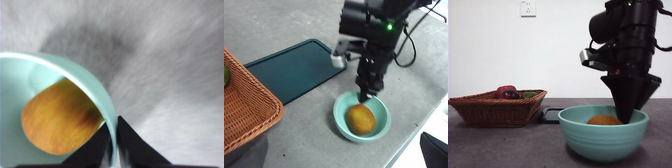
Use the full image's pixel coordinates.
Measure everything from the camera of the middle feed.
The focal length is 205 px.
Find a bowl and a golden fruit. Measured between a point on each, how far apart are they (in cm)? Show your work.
Bowl: at (382, 125), depth ≈ 44.4 cm
Golden fruit: at (360, 118), depth ≈ 44.0 cm
Offset across the image ≈ 5.0 cm
Depth offset = 44.4 - 44.0 = 0.4 cm
Straight-line distance = sqrt(offset across the image^2 + depth offset^2) = sqrt(5.0^2 + 0.4^2) = 5.0 cm
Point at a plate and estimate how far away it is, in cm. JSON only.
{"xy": [294, 68], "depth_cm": 56.0}
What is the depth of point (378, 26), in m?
0.354
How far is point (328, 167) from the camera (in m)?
0.402
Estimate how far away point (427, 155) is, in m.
0.111
